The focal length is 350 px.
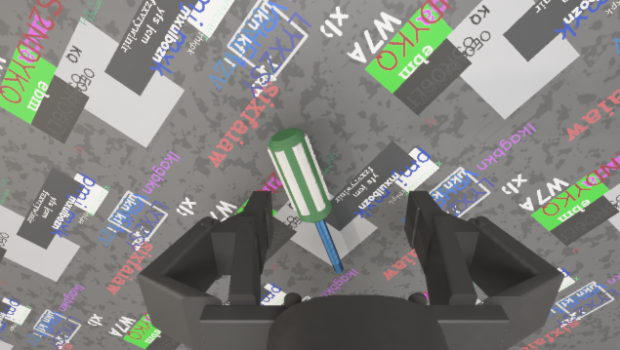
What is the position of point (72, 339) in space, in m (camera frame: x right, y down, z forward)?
(-0.219, 0.151, 0.334)

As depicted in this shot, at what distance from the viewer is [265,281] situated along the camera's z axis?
28.7 centimetres

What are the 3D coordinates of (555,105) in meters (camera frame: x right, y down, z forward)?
(0.147, -0.042, 0.204)

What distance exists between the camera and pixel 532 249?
26.1 centimetres

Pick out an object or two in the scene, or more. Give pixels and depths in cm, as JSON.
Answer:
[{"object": "screwdriver", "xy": [304, 183], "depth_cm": 21.0}]

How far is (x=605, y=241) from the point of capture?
0.255 m

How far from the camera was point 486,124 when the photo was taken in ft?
0.693

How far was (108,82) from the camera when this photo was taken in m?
0.206

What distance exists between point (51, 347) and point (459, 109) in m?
0.413

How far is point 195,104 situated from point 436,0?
0.490ft

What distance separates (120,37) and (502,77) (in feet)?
0.719

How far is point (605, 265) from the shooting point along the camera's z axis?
267 millimetres

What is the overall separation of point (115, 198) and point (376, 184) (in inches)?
7.24

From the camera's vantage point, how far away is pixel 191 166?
0.766 feet

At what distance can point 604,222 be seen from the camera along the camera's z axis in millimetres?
247
